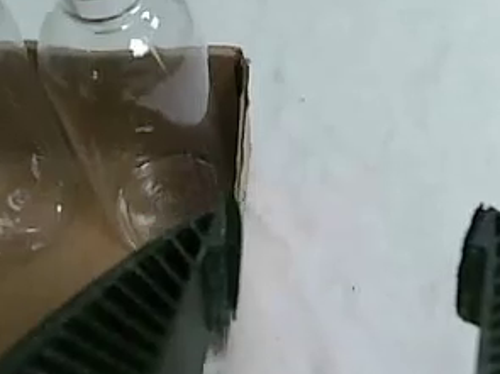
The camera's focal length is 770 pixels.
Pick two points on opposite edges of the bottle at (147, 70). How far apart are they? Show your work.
Real span ≈ 4.4 cm
Opposite edges: (58, 110), (203, 46)
Apparent span = √((203 − 58)² + (110 − 46)²) = 158 px
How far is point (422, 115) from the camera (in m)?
0.281
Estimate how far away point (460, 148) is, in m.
0.271
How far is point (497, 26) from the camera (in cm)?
30.4
